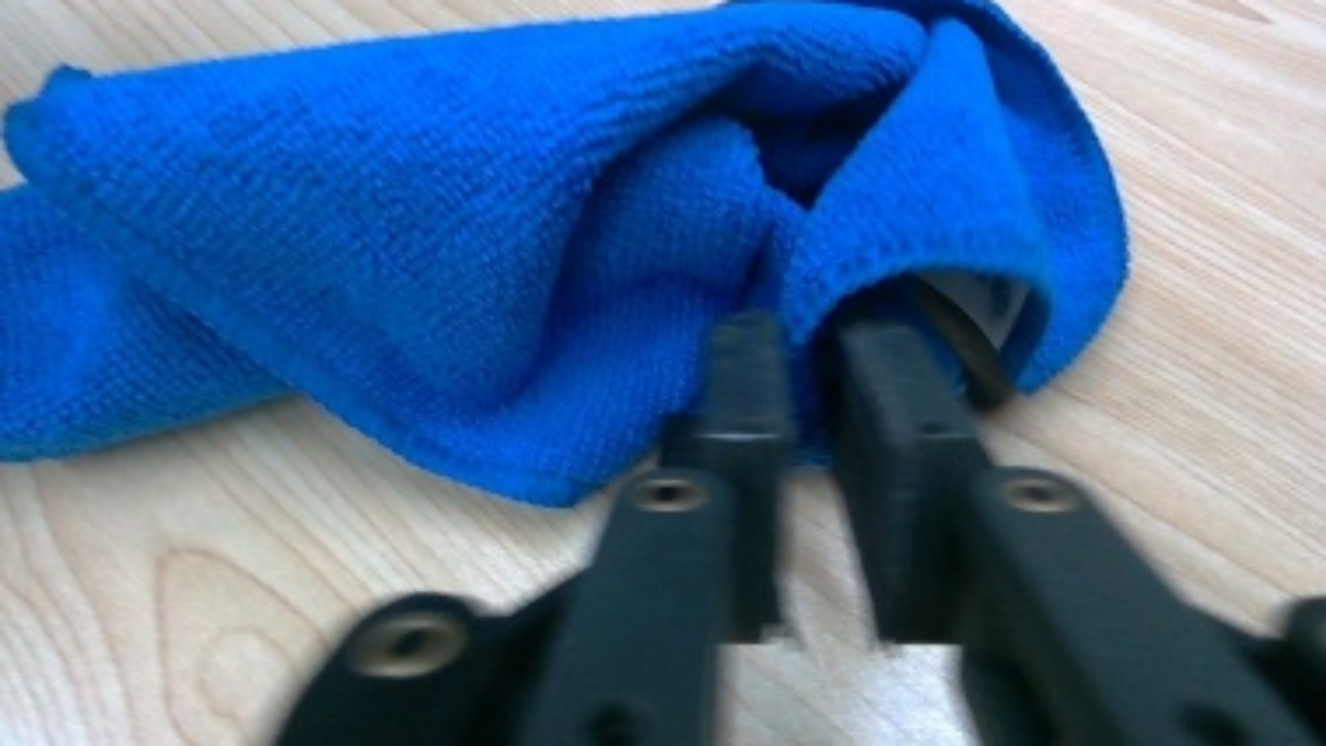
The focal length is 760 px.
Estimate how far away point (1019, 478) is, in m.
0.071
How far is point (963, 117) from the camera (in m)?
0.111
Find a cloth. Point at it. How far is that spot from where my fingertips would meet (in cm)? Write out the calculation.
Where the fingertips would meet: pixel (800, 369), depth ≈ 11.2 cm
Cloth: pixel (530, 239), depth ≈ 9.4 cm
Ahead = object depth - fingertip depth = 9.4 - 11.2 = -1.8 cm
Right of the fingertips ≈ -3.5 cm
Down from the fingertips ≈ -1.7 cm
Distance = √(ahead² + right² + down²) = √((-1.8)² + (-3.5)² + (-1.7)²) = 4.3 cm
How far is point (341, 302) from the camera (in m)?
0.096
